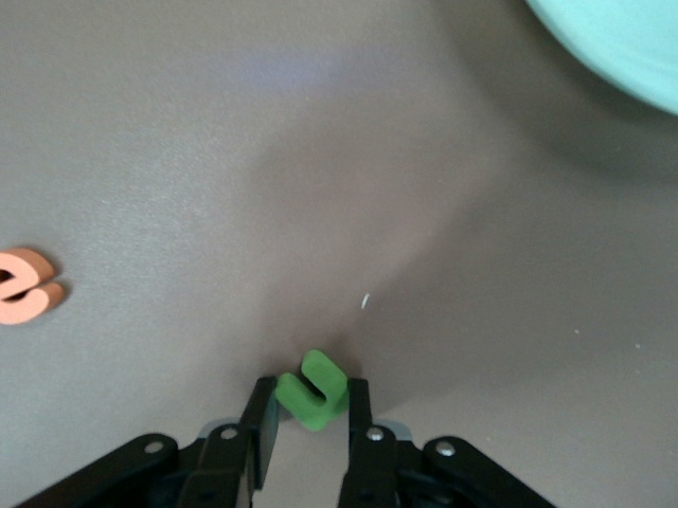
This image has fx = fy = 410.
- the point at (x=250, y=370) range from camera: 6 inches
- the point at (x=514, y=40) depth value: 5 inches
- distance from the point at (x=200, y=250) to the point at (x=262, y=32): 3 inches
- est. distance the point at (x=470, y=282) to the point at (x=461, y=50): 3 inches
- further back: the point at (x=262, y=32) or the point at (x=61, y=369): The point at (x=61, y=369)
